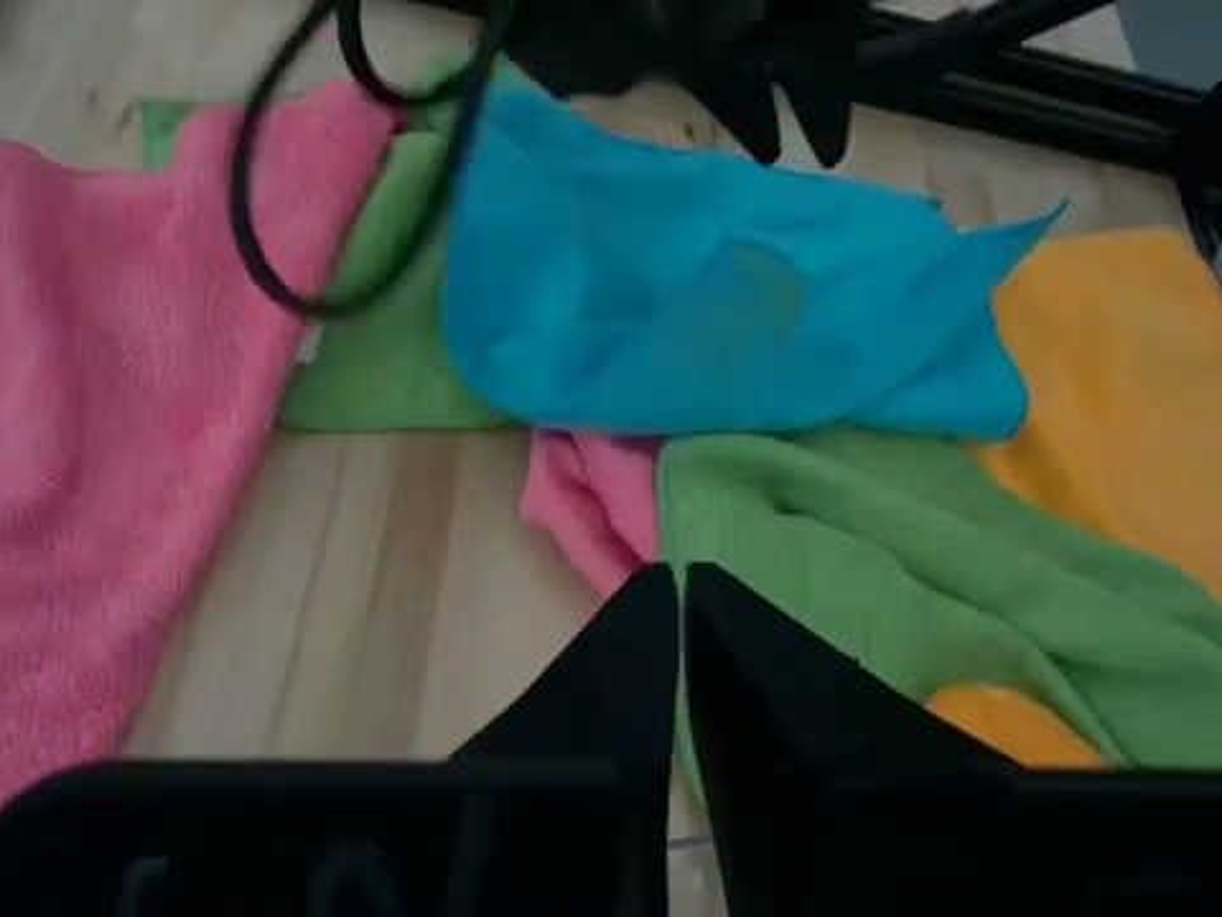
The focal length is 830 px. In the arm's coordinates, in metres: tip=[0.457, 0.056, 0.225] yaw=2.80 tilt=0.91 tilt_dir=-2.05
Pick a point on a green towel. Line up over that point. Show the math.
Green towel: pixel (971, 594)
Going straight down, the gripper lands at: (543, 830)
Offset right in the picture ~ 0.172 m
Offset up in the picture ~ 0.091 m
Picture right, in the arm's axes = (cos(yaw), sin(yaw)) = (cos(2.80), sin(2.80)) = (-0.942, 0.335)
Picture up, in the arm's axes = (-sin(yaw), cos(yaw)) = (-0.335, -0.942)
Move = offset right * picture right + offset up * picture up = 0.172 * (-0.942, 0.335) + 0.091 * (-0.335, -0.942) = (-0.193, -0.028) m
New position = tip + move = (0.457, 0.056) + (-0.193, -0.028) = (0.264, 0.028) m
Distance to move = sqrt((-0.193)**2 + (-0.028)**2) = 0.195 m
Lined up to begin with (within 0.02 m)? 0.195 >= 0.02, so no
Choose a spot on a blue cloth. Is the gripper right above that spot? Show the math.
Blue cloth: pixel (693, 291)
Going straight down, the gripper lands at: (543, 830)
Offset right in the picture ~ 0.062 m
Offset up in the picture ~ 0.245 m
Picture right, in the arm's axes = (cos(yaw), sin(yaw)) = (cos(2.80), sin(2.80)) = (-0.942, 0.335)
Picture up, in the arm's axes = (-sin(yaw), cos(yaw)) = (-0.335, -0.942)
Move = offset right * picture right + offset up * picture up = 0.062 * (-0.942, 0.335) + 0.245 * (-0.335, -0.942) = (-0.140, -0.210) m
New position = tip + move = (0.457, 0.056) + (-0.140, -0.210) = (0.317, -0.154) m
Distance to move = sqrt((-0.140)**2 + (-0.210)**2) = 0.252 m
Lined up (within 0.02 m)? 0.252 >= 0.02, so no
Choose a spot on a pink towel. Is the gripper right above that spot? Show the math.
Pink towel: pixel (591, 472)
Going straight down, the gripper lands at: (543, 830)
Offset right in the picture ~ 0.010 m
Offset up in the picture ~ 0.128 m
Picture right, in the arm's axes = (cos(yaw), sin(yaw)) = (cos(2.80), sin(2.80)) = (-0.942, 0.335)
Picture up, in the arm's axes = (-sin(yaw), cos(yaw)) = (-0.335, -0.942)
Move = offset right * picture right + offset up * picture up = 0.010 * (-0.942, 0.335) + 0.128 * (-0.335, -0.942) = (-0.052, -0.117) m
New position = tip + move = (0.457, 0.056) + (-0.052, -0.117) = (0.405, -0.061) m
Distance to move = sqrt((-0.052)**2 + (-0.117)**2) = 0.128 m
Lined up (within 0.02 m)? 0.128 >= 0.02, so no
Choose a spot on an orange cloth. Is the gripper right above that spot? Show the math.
Orange cloth: pixel (1174, 447)
Going straight down, the gripper lands at: (543, 830)
Offset right in the picture ~ 0.332 m
Offset up in the picture ~ 0.198 m
Picture right, in the arm's axes = (cos(yaw), sin(yaw)) = (cos(2.80), sin(2.80)) = (-0.942, 0.335)
Picture up, in the arm's axes = (-sin(yaw), cos(yaw)) = (-0.335, -0.942)
Move = offset right * picture right + offset up * picture up = 0.332 * (-0.942, 0.335) + 0.198 * (-0.335, -0.942) = (-0.379, -0.075) m
New position = tip + move = (0.457, 0.056) + (-0.379, -0.075) = (0.078, -0.019) m
Distance to move = sqrt((-0.379)**2 + (-0.075)**2) = 0.386 m
Lined up (within 0.02 m)? 0.386 >= 0.02, so no
